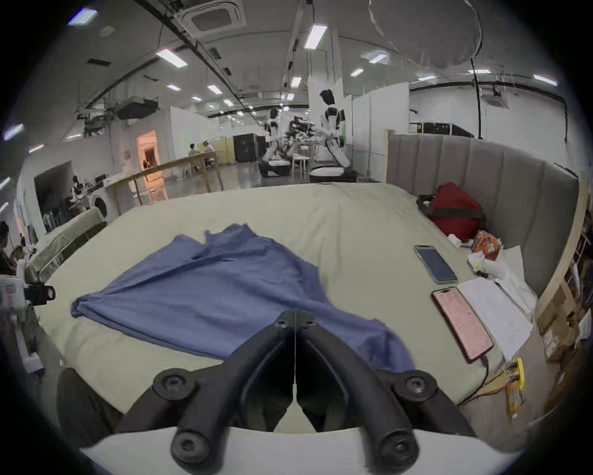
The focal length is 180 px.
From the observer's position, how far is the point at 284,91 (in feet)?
19.657

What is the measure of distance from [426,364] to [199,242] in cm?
57.9

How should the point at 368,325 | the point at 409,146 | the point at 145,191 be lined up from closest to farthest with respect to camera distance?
the point at 368,325 → the point at 409,146 → the point at 145,191

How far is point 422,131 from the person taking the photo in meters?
2.939

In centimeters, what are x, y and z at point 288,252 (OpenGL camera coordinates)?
(-1.7, -3.3, -37.9)

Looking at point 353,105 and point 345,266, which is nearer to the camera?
point 345,266

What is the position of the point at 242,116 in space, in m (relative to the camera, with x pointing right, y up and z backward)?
(-2.376, 5.285, -6.247)

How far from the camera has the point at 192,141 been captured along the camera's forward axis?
19.474ft

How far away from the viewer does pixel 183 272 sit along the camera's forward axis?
33.5cm

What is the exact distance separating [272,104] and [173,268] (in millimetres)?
8557

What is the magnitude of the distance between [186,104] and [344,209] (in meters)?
9.013

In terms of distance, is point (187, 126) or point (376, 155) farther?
point (187, 126)

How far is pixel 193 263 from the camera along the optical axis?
1.152ft

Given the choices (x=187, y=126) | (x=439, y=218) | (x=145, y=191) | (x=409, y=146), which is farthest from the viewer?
(x=187, y=126)

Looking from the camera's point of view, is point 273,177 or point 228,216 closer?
point 228,216

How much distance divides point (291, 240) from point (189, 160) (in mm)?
1776

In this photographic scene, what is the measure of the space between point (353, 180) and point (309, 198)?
1884mm

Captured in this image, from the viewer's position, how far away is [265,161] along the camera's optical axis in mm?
3540

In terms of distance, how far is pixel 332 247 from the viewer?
1.398 feet

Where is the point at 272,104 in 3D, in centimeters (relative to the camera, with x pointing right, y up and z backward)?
(-106.7, 596.2, -635.1)

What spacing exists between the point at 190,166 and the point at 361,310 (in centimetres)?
736.9

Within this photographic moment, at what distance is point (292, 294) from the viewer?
0.286 metres

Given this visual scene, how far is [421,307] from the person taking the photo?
0.246 metres
